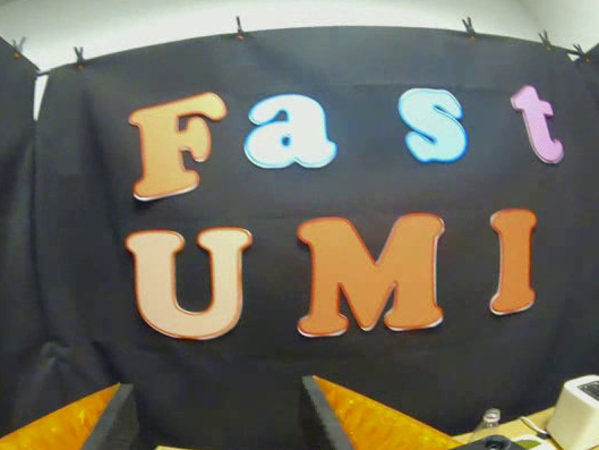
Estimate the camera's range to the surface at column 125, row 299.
31.6in
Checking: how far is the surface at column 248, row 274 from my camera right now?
31.5in
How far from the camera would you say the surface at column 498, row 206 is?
31.8in
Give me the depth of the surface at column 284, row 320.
31.2in
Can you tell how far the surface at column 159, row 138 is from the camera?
33.1in
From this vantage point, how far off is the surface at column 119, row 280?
31.8in
